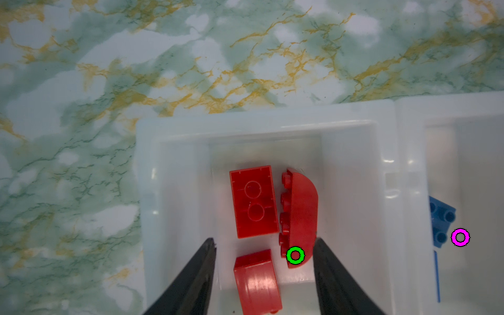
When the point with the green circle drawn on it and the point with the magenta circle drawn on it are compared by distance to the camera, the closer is the point with the green circle drawn on it.
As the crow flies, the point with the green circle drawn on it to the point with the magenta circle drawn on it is 15.2 cm.
